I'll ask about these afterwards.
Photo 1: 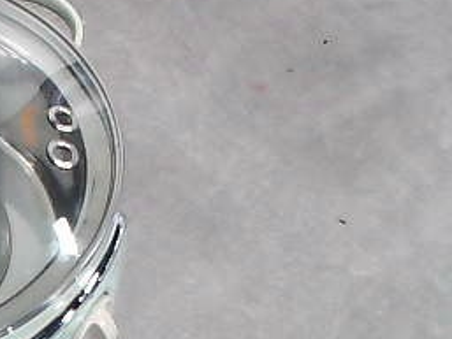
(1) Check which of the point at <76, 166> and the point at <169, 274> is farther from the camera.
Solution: The point at <169, 274>.
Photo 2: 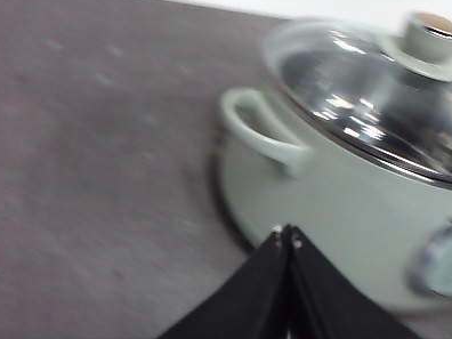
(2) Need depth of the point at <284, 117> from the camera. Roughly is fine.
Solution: 13 inches.
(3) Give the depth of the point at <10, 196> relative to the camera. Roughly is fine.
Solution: 16 inches.
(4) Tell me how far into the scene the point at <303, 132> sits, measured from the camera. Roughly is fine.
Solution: 13 inches.
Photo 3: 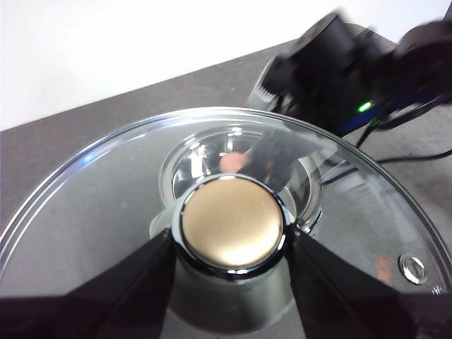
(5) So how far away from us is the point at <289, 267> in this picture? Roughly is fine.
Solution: 5 inches.
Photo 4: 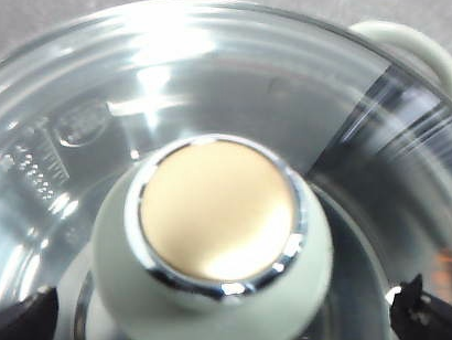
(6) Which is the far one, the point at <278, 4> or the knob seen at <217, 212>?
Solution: The point at <278, 4>.
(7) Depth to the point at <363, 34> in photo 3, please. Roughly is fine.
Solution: 11 inches.
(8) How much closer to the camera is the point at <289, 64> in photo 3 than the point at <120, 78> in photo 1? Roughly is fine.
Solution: 13 inches.
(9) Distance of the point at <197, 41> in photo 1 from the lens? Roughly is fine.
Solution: 26 inches.
